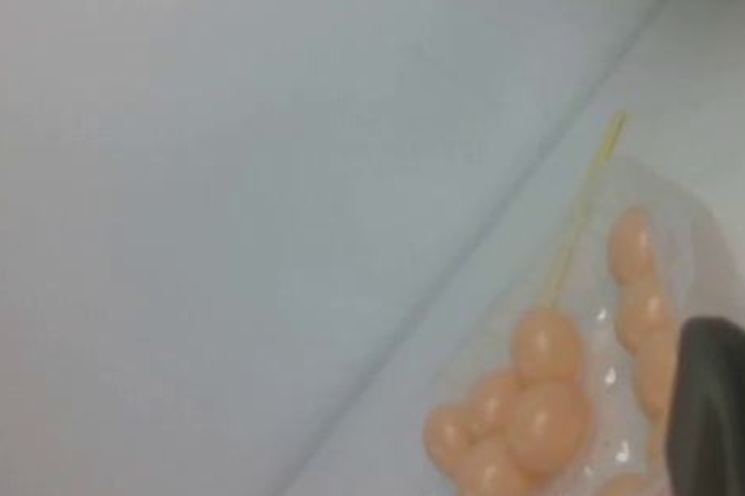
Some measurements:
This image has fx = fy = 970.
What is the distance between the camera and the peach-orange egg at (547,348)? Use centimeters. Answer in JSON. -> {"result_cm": 53.1}
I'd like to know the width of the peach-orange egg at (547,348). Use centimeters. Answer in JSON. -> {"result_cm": 3.9}
